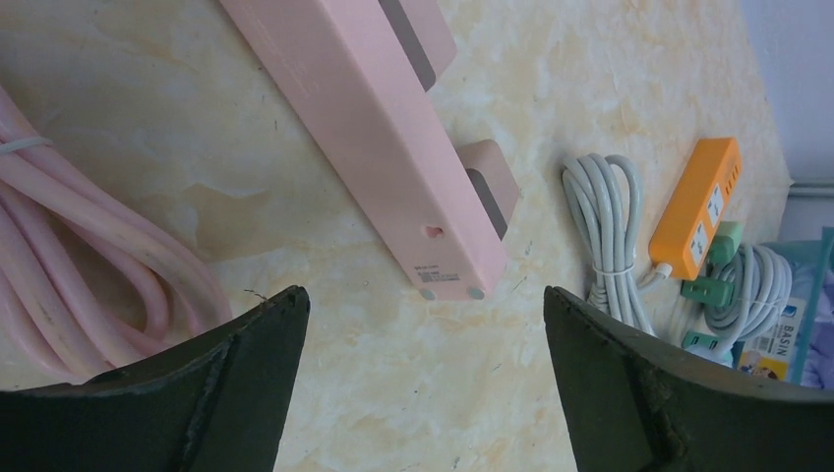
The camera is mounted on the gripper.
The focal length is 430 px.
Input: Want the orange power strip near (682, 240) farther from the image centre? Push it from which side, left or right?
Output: left
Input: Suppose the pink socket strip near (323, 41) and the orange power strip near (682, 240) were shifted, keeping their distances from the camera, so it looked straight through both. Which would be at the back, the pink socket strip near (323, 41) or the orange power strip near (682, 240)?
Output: the orange power strip
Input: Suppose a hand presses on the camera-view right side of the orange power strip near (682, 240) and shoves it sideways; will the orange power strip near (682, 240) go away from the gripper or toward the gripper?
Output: toward the gripper
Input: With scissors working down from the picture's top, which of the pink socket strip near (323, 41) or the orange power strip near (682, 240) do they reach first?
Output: the pink socket strip
